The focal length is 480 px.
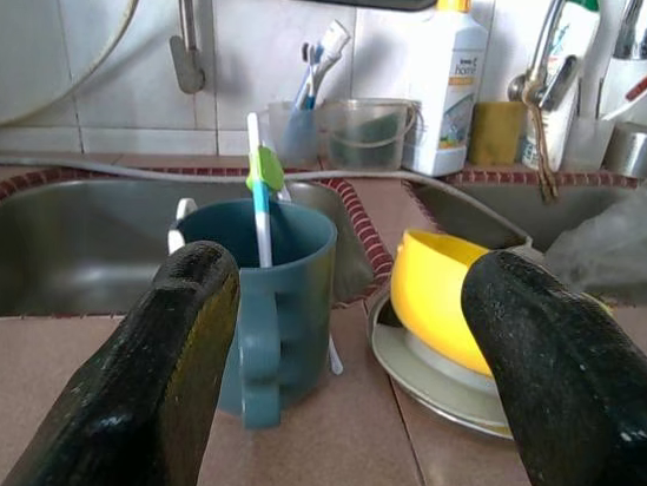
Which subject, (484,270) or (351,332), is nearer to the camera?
(484,270)

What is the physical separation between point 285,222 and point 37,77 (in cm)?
53.8

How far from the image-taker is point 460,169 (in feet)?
2.19

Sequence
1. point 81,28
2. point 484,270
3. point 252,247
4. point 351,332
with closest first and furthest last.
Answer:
point 484,270, point 252,247, point 351,332, point 81,28

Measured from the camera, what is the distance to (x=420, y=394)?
0.23 m

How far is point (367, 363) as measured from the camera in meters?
0.30

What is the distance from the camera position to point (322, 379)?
283mm

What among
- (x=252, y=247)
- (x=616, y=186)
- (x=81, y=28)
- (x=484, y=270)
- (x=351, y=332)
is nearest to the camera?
(x=484, y=270)

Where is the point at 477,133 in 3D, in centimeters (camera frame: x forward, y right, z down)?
(69.9, 22.7, -16.1)

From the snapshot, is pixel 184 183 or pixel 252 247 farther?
pixel 184 183

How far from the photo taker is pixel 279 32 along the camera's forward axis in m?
0.63

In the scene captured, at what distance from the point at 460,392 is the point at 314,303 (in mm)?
82

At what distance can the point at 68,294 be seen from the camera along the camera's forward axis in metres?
0.60

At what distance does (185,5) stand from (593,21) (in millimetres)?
524

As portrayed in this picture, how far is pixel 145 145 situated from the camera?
0.68 meters

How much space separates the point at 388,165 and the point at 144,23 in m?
0.37

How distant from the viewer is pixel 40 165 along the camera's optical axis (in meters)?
0.60

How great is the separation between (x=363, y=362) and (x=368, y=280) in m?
0.14

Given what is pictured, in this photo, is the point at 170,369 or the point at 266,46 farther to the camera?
the point at 266,46

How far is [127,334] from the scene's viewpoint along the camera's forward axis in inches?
2.63

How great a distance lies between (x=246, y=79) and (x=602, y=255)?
21.09 inches

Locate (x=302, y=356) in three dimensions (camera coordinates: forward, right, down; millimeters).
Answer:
(237, -11, 56)

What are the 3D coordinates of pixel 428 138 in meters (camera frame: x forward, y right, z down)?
(0.625, 0.138, -0.138)
